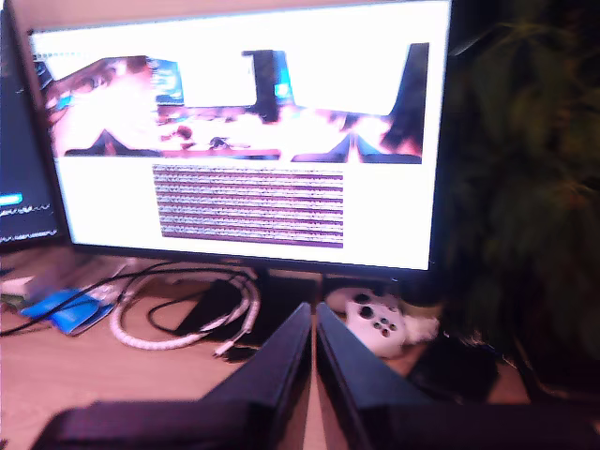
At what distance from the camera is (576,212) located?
0.446 metres

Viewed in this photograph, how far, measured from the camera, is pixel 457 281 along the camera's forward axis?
587 mm

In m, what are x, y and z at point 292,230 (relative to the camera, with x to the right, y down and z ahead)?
(-0.019, 0.004, 0.560)

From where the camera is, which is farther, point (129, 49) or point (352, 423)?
point (129, 49)

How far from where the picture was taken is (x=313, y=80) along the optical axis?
48.3cm

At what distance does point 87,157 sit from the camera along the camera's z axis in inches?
23.64

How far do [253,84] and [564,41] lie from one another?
334mm

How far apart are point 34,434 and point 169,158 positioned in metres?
0.362

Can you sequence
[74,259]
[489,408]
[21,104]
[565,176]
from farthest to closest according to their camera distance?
[74,259]
[21,104]
[565,176]
[489,408]

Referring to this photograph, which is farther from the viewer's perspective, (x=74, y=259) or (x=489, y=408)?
(x=74, y=259)

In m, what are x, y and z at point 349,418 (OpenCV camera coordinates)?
(0.008, 0.035, 0.079)

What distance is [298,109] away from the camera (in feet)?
1.637

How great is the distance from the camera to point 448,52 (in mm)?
438

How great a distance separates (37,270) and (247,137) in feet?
1.488

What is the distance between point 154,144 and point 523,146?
1.489 ft

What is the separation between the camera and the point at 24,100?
58.8 centimetres

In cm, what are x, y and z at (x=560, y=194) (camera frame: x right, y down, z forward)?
(27.0, -3.5, 45.4)

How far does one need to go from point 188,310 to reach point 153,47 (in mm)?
394

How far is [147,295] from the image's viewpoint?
2.425ft

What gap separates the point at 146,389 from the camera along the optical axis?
53.8 centimetres

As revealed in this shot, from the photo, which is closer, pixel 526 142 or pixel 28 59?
pixel 526 142

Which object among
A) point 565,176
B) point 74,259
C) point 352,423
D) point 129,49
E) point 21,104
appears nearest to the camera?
point 352,423

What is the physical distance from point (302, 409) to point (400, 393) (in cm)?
3.7
